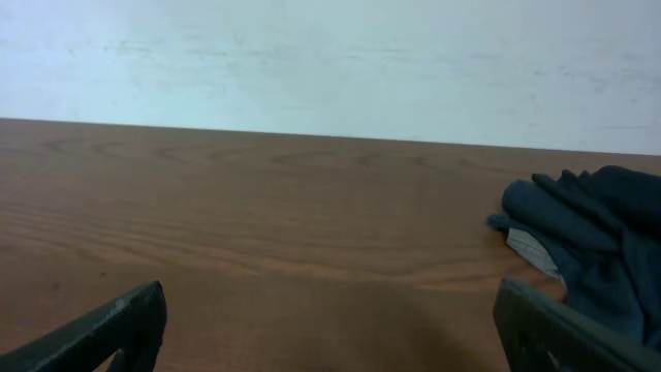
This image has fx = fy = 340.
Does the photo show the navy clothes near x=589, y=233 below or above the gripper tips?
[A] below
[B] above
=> B
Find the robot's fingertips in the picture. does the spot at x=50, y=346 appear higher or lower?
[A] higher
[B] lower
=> B
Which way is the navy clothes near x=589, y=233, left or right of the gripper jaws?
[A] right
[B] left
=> A
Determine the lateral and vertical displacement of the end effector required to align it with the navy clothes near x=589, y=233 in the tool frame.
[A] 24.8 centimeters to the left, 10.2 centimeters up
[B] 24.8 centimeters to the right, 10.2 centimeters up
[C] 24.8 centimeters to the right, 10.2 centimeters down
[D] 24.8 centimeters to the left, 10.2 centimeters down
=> C
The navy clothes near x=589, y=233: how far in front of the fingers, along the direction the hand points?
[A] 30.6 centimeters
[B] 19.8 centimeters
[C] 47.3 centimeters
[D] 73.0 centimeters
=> B
